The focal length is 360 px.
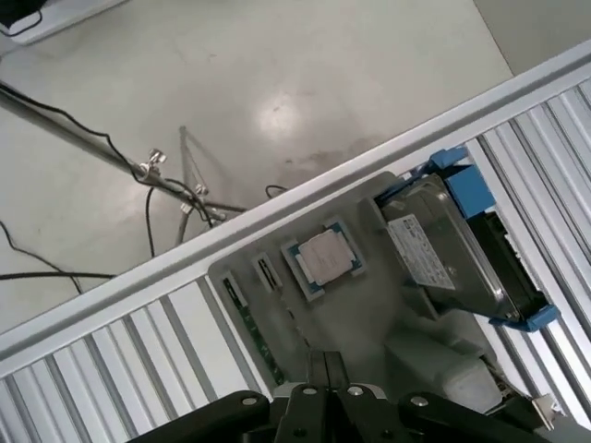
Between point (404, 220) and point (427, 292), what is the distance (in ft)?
0.259

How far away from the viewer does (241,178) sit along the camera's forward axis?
124.4 cm

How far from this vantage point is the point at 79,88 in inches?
49.85

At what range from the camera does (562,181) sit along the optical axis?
37.5cm

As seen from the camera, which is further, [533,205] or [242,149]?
[242,149]

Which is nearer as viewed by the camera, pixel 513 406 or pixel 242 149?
pixel 513 406

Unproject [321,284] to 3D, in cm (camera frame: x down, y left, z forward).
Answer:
(5.5, -2.5, 34.1)

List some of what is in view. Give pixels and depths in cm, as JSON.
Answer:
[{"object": "slatted table", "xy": [112, 361], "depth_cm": 34.5}, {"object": "processor", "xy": [324, 257], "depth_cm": 33.9}, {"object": "hard drive", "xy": [443, 257], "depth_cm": 25.0}, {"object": "gray tray", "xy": [388, 323], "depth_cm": 35.1}, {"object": "ram", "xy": [259, 344], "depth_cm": 32.4}]

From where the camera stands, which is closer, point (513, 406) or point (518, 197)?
point (513, 406)

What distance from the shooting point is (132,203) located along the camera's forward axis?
121.8 centimetres

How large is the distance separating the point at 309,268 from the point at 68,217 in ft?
3.814

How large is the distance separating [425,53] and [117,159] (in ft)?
4.096

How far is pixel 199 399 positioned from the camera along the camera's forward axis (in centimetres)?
34.5

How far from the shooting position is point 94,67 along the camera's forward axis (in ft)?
4.188

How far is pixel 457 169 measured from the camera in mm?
213

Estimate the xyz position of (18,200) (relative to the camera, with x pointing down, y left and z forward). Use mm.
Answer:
(-84, 930, 1208)

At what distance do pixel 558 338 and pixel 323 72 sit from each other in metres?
1.162

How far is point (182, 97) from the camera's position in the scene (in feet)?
4.167
